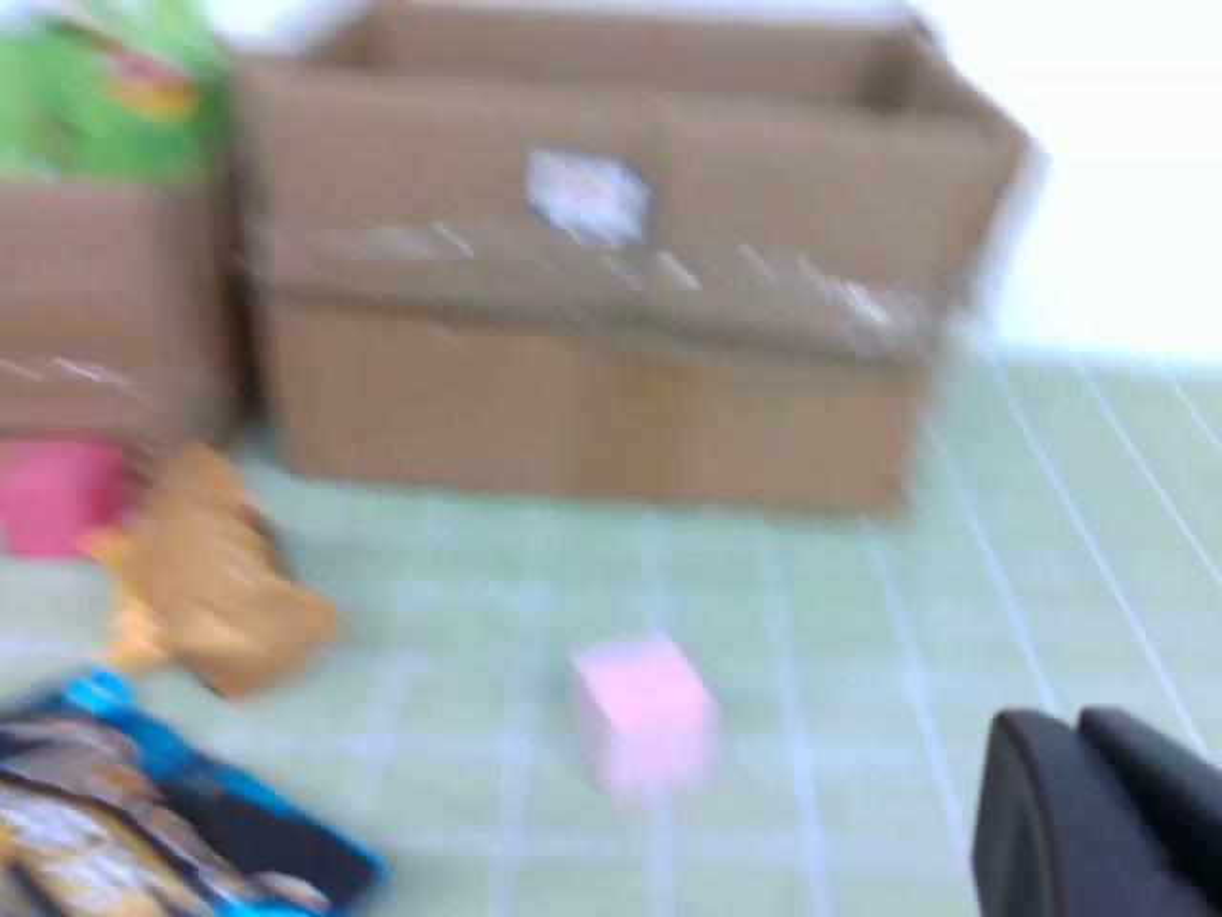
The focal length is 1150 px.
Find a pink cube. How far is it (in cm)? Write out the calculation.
Pixel: (644, 713)
Opposite edges: (579, 733), (709, 694)
Size in pixels = sqrt((709 - 579)**2 + (733 - 694)**2) = 136 px
Actual size ~ 4.6 cm
Distance = focal length * actual size / size in pixels = 1150 * 4.6 / 136 = 38.9 cm
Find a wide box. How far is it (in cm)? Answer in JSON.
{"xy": [611, 383], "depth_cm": 48.8}
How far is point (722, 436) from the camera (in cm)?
50.4
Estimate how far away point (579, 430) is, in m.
0.504
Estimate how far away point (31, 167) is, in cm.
42.6
